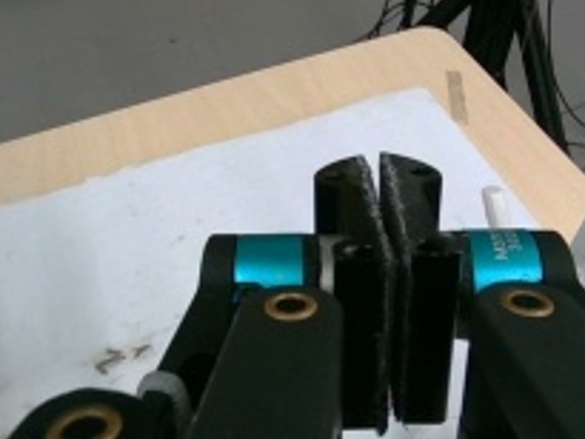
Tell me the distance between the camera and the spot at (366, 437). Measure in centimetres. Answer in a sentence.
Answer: That's 32 centimetres.
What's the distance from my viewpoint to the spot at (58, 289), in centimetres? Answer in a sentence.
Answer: The spot at (58, 289) sits about 38 centimetres away.
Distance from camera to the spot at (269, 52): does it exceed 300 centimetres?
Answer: no
